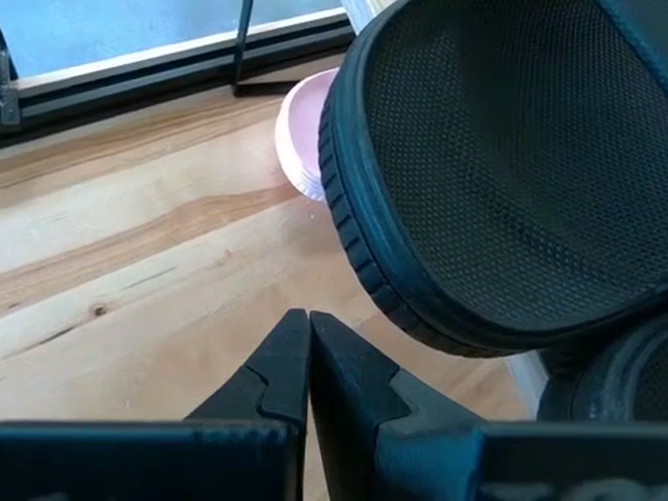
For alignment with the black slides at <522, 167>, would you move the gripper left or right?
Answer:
right
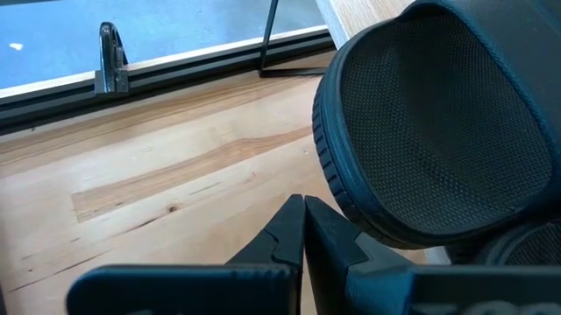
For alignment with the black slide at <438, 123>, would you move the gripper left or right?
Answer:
right
